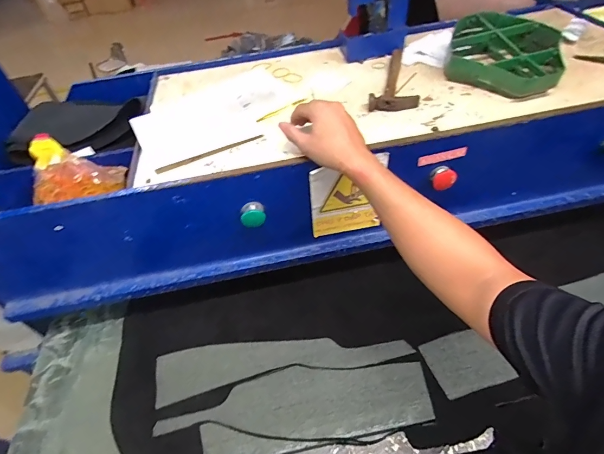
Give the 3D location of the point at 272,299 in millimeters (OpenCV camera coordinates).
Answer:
(-58, 143, 688)

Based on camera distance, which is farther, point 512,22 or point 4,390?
point 4,390

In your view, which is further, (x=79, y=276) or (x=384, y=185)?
(x=79, y=276)

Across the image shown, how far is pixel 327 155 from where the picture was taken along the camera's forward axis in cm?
49.1

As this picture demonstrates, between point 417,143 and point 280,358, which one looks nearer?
point 417,143

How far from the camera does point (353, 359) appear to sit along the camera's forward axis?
2.090 ft

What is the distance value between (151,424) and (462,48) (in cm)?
94.4

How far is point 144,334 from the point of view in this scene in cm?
67.9

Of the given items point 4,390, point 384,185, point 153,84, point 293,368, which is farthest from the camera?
point 4,390

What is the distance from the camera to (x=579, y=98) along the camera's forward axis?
2.066ft

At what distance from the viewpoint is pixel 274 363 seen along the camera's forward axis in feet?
2.111

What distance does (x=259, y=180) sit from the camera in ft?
1.830

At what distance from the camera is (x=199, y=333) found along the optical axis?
68.1 centimetres

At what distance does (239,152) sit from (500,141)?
43.7 cm

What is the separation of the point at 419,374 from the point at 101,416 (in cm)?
55.7

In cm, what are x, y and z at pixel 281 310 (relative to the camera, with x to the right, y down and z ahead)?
(-4.1, 16.5, 68.6)

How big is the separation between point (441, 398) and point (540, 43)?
700mm

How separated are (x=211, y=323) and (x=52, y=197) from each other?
1.162ft

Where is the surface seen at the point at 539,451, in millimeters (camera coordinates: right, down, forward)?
(350, 331, 514)

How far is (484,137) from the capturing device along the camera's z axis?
22.43 inches

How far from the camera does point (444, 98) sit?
2.097 ft

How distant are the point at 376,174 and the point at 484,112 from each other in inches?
11.50

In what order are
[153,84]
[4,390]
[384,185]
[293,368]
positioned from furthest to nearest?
[4,390], [153,84], [293,368], [384,185]
